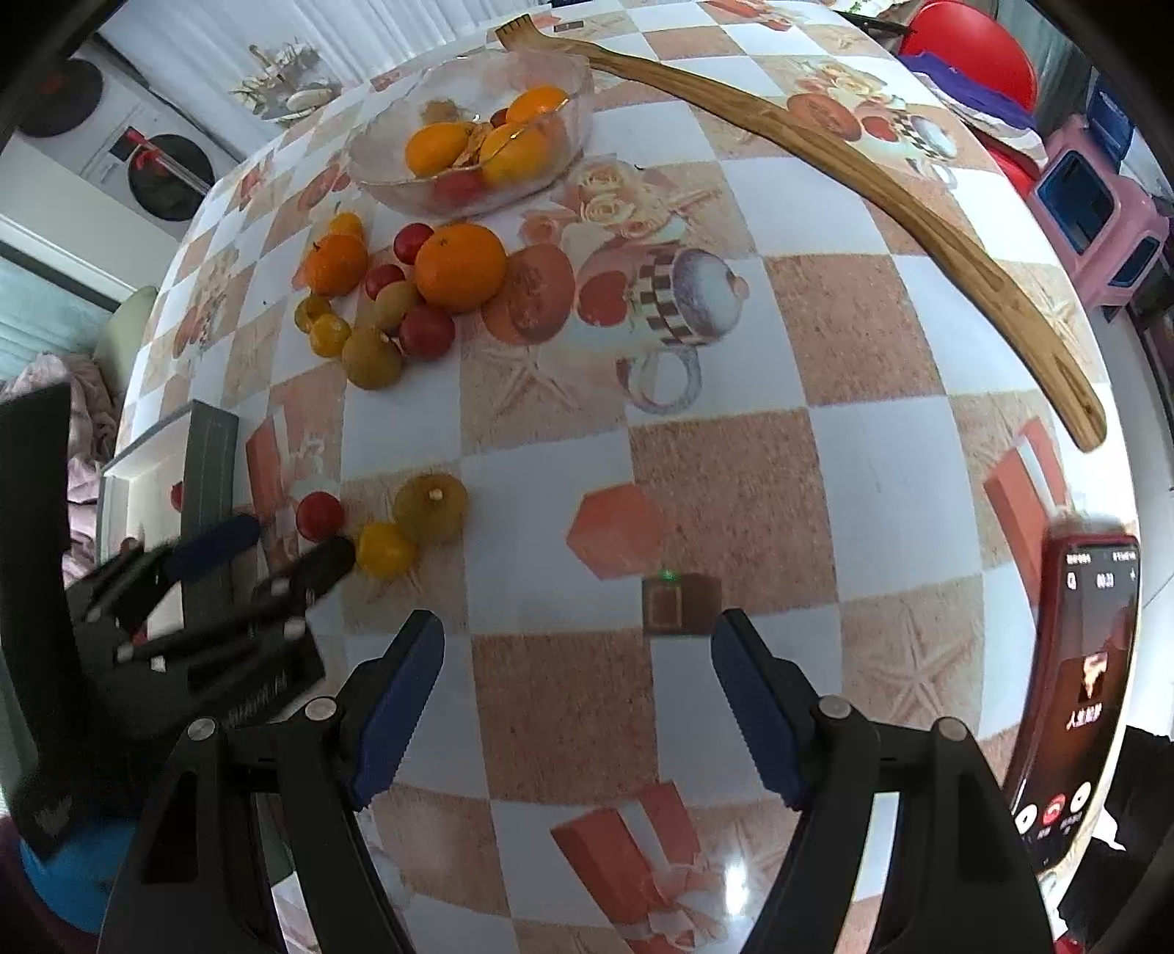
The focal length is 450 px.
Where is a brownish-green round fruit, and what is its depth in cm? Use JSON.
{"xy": [430, 505], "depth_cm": 14.6}
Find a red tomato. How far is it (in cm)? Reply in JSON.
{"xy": [425, 329], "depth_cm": 16.3}
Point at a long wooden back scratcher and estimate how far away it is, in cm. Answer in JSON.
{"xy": [894, 200], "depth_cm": 12.9}
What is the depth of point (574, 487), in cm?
15.5
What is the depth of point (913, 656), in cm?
11.6
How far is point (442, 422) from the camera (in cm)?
17.3
